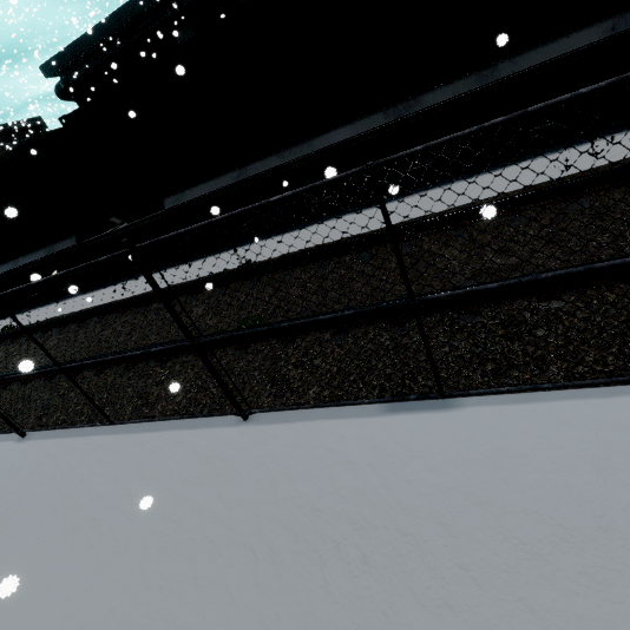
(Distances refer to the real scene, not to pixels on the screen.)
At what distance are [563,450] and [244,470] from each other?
2.72m

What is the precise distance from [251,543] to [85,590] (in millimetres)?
1741

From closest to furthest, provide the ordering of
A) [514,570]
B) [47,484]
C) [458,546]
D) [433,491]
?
1. [514,570]
2. [458,546]
3. [433,491]
4. [47,484]

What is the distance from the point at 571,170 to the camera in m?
5.84

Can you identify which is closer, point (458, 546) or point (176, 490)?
point (458, 546)

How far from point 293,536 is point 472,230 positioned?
14.5 ft

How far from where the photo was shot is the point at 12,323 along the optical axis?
12.4m

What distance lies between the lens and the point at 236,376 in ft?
15.5

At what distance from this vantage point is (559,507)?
93.1 inches

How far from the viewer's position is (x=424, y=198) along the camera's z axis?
277 inches

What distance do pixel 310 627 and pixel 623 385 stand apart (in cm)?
282

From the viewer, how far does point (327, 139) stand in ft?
23.5

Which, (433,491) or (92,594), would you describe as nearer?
(433,491)

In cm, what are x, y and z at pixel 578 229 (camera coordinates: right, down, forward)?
(307, -101, 441)

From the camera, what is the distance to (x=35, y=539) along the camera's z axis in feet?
14.4

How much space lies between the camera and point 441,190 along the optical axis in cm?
700

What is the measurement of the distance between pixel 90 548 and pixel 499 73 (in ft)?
27.7

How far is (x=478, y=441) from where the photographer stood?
2.90 m

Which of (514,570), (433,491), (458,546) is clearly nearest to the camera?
(514,570)

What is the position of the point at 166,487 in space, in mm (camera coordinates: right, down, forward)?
(-1582, 1833, 4084)

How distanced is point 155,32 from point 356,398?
26612 millimetres

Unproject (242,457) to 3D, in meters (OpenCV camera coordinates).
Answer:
(-0.74, 1.43, 3.89)

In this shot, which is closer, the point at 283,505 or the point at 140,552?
the point at 283,505
